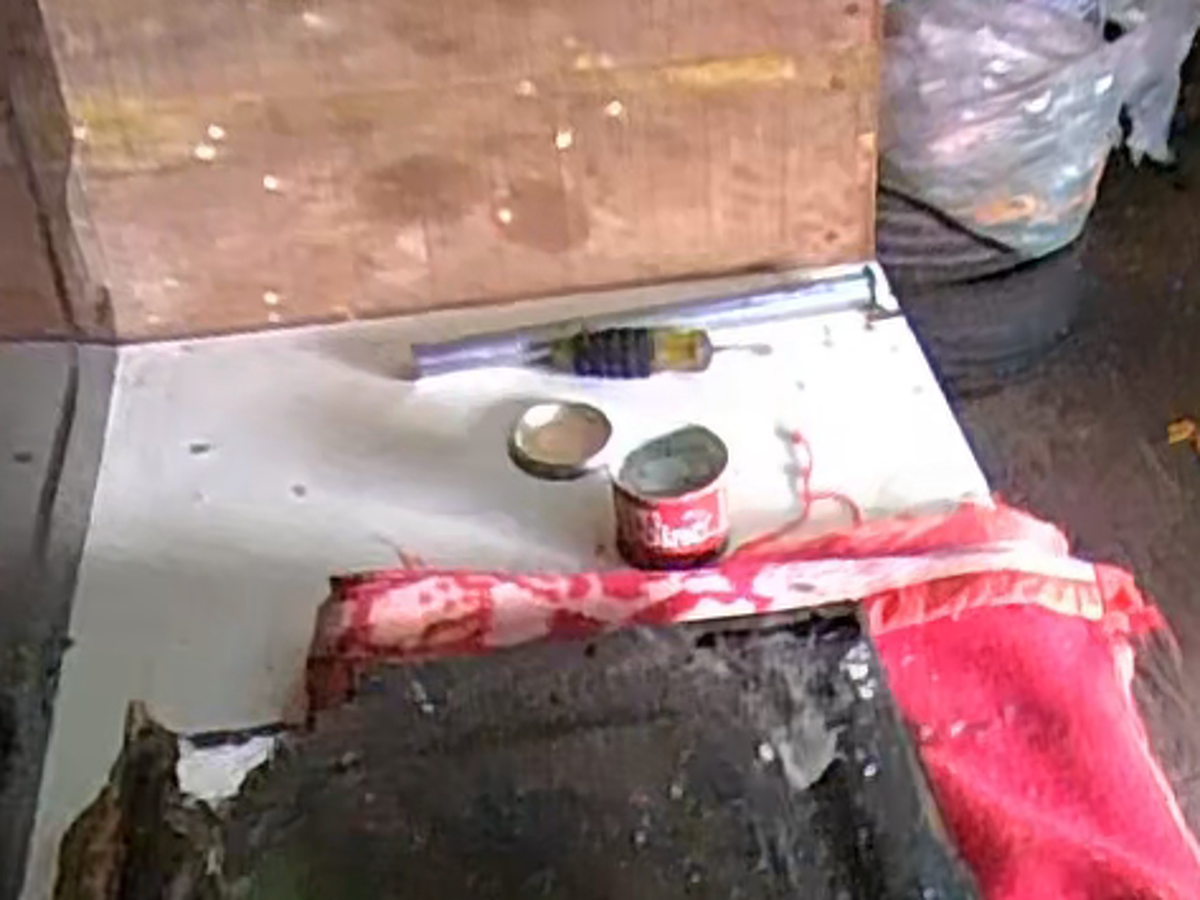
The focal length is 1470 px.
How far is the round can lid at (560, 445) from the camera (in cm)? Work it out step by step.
Opposite edges: (507, 440), (610, 440)
Physical span ≈ 6.9 cm
Apparent span = 610 − 507 = 103 px
Depth = focal length × physical span / apparent span = 1470 × 6.9 / 103 = 98.5 cm
